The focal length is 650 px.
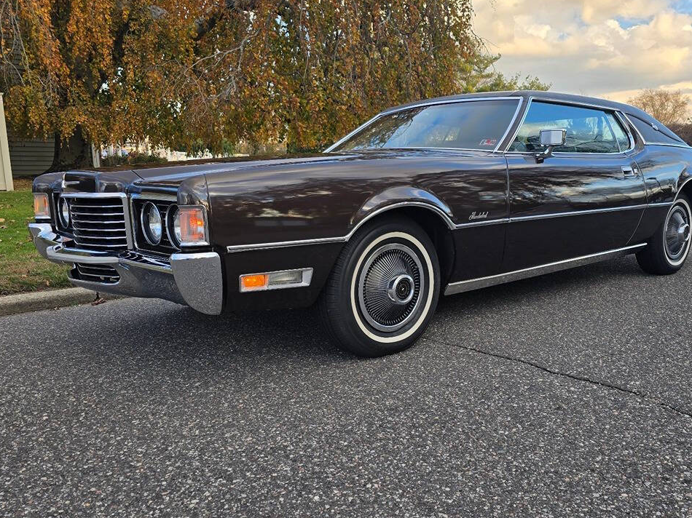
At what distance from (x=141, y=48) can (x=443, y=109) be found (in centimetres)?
1175

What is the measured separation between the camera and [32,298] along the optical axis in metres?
4.78

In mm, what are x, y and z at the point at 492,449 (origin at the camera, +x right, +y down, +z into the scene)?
(525, 684, 2272)

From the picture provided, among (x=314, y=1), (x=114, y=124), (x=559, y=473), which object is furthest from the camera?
(x=114, y=124)

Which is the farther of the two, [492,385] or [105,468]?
[492,385]

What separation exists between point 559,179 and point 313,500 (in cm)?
281

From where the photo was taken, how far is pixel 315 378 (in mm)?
3082

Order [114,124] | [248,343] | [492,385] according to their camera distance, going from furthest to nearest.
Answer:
[114,124] > [248,343] > [492,385]

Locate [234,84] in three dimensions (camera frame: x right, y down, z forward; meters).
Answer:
(-1.85, -2.93, 11.12)

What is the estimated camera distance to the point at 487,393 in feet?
9.13

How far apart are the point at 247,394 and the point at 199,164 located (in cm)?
129

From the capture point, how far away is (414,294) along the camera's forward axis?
349 centimetres

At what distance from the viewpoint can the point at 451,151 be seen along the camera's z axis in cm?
388

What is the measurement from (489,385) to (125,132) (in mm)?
13051

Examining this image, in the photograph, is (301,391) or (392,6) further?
(392,6)

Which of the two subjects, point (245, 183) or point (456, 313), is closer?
point (245, 183)

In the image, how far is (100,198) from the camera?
325cm

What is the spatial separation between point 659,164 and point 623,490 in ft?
12.1

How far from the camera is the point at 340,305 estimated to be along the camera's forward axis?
125 inches

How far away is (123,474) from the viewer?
224cm

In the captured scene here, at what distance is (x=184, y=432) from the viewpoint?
2548 millimetres

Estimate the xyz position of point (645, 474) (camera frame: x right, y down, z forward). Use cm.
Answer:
(98, 71, 205)

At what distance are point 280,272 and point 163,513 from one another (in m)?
1.27
